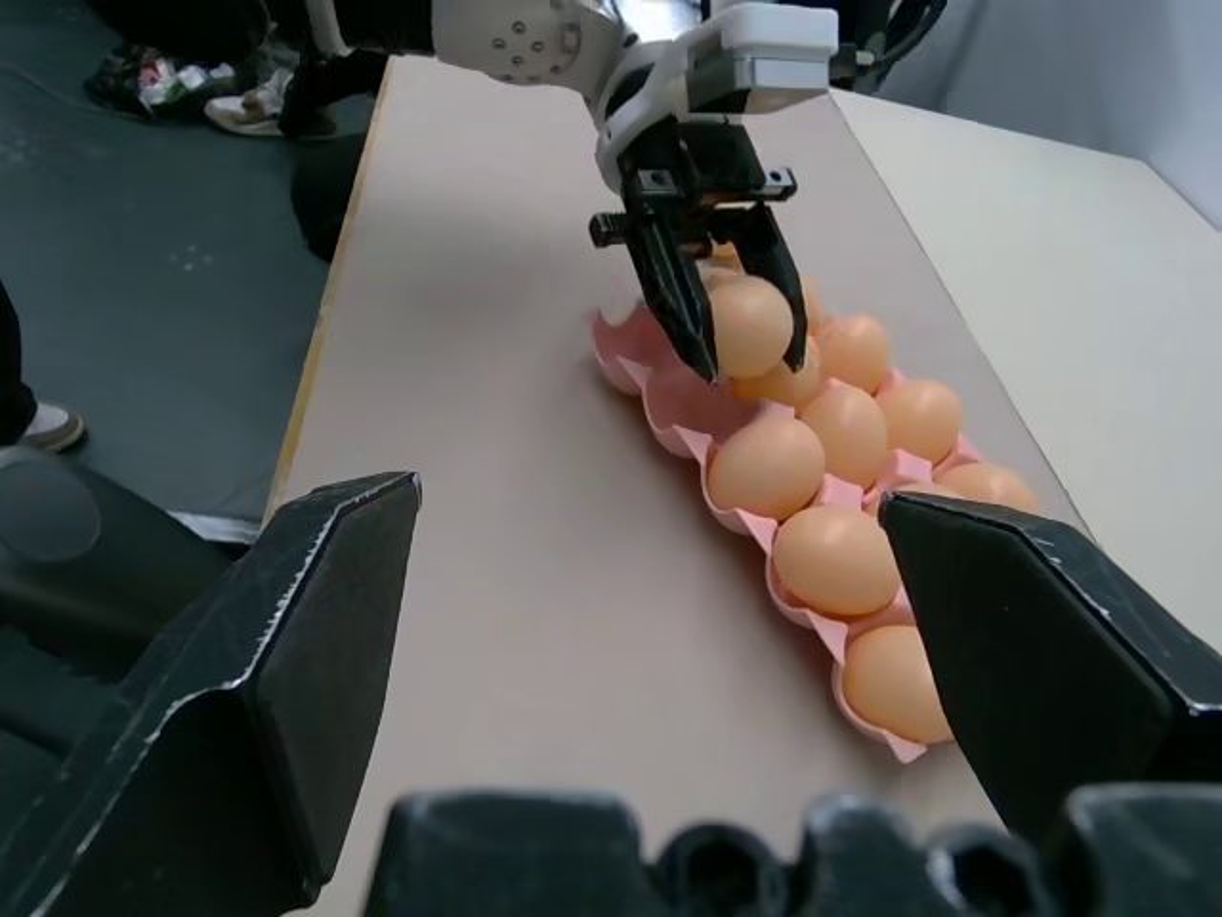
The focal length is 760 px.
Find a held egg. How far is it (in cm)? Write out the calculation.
Pixel: (749, 327)
Opposite edges: (748, 275), (760, 375)
Apparent size = √((760 − 748)² + (375 − 275)²) = 101 px
Real size ≈ 4.1 cm
Distance from the camera = focal length × real size / apparent size = 760 × 4.1 / 101 = 30.9 cm
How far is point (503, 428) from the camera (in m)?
0.326
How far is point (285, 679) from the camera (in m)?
0.060
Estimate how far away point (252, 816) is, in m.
0.061
